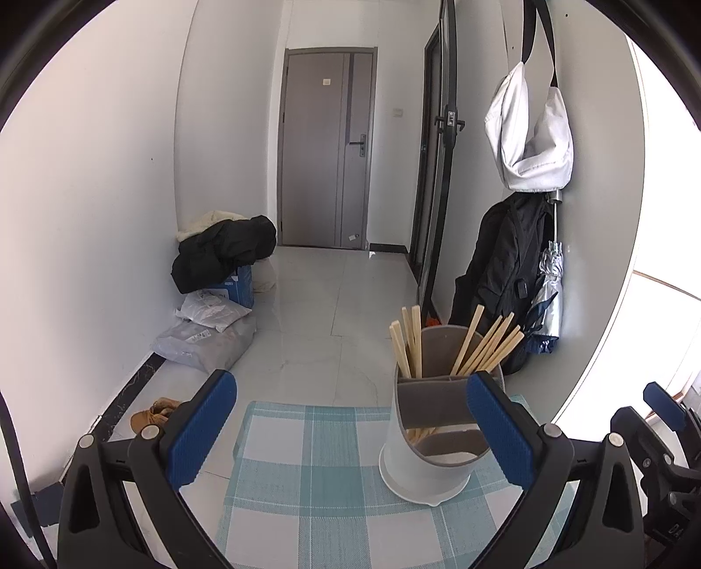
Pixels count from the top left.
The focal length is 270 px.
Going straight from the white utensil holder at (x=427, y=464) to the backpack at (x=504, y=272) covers 16 inches.
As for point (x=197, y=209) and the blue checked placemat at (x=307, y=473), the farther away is point (x=197, y=209).
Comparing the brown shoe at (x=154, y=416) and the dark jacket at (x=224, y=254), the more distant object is the dark jacket.
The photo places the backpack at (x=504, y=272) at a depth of 18 inches.
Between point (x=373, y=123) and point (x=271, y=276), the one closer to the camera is point (x=271, y=276).
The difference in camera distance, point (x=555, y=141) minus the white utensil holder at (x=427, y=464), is 5 inches.
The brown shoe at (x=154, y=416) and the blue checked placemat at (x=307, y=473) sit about 26 inches from each other.
